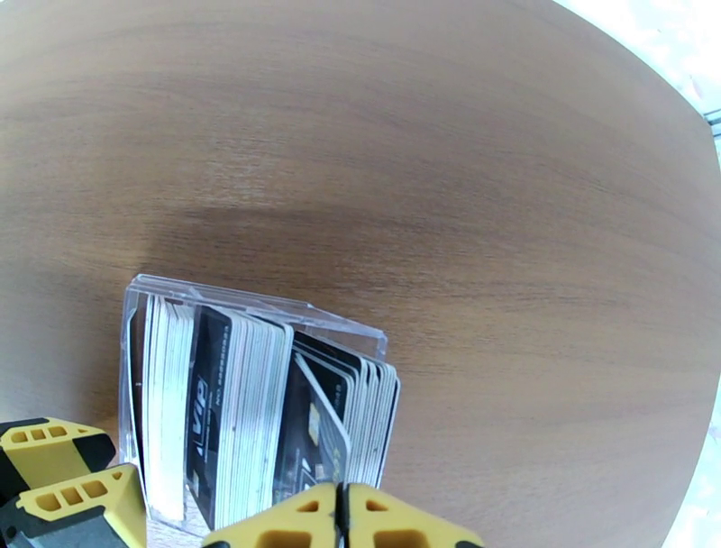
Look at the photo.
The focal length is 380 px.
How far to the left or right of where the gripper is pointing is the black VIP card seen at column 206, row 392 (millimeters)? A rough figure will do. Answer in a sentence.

With respect to the gripper tips, the lateral displacement of the black VIP card seen at column 206, row 392 is 54 millimeters left.

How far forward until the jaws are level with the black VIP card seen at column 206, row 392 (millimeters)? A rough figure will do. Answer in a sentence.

The axial distance from the jaws to the black VIP card seen at column 206, row 392 is 35 millimeters.

